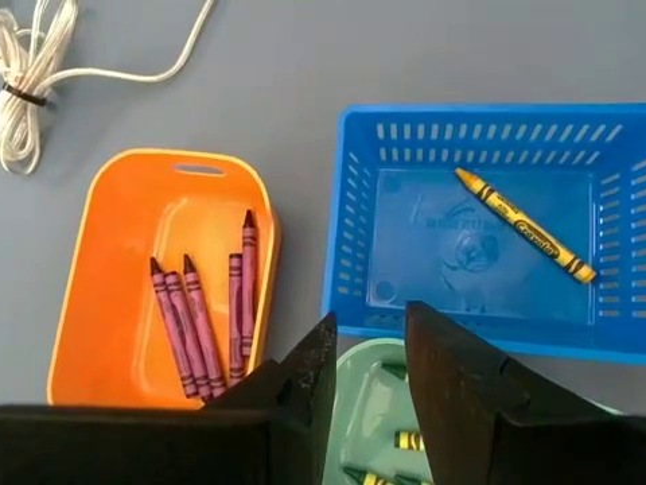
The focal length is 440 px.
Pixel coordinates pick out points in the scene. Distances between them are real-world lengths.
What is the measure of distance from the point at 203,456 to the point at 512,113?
20.9cm

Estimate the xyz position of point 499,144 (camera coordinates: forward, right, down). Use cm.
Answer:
(22.9, 9.3, -5.1)

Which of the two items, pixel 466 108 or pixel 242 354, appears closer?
pixel 466 108

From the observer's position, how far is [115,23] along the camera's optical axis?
32.3 cm

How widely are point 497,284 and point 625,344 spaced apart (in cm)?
6.5

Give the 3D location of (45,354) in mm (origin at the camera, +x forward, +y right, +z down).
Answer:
(291, -189, 76)

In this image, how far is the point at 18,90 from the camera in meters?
0.291

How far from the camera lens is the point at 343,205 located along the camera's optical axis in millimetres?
216

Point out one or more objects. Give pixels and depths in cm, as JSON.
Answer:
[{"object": "blue basket", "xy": [510, 217], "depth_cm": 24.2}, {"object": "teal tray", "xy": [385, 438], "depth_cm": 24.1}, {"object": "orange tray", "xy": [133, 256], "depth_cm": 26.8}]

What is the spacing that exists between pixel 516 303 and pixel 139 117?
27.4 cm

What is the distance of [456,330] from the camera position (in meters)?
0.088

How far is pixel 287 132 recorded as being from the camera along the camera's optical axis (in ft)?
0.932

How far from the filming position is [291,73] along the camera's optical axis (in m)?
0.290

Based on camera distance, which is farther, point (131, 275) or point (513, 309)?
point (131, 275)

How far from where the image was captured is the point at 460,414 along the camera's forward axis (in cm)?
7.2

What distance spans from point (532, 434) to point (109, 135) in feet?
1.073

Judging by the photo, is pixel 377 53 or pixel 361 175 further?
pixel 377 53

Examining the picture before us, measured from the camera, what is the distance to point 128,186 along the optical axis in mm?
250
